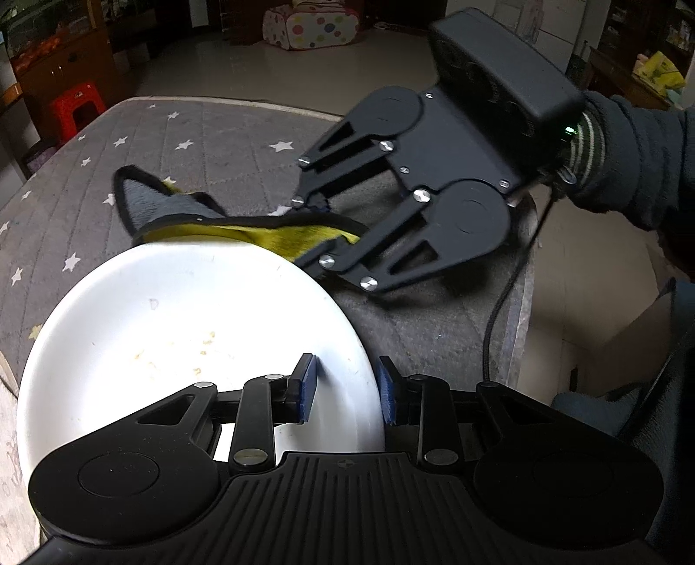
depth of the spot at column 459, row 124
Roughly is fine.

about 6 in

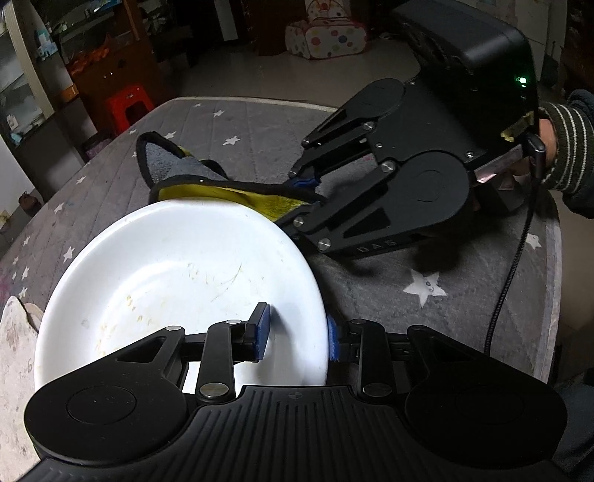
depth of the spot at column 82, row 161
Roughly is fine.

about 60 in

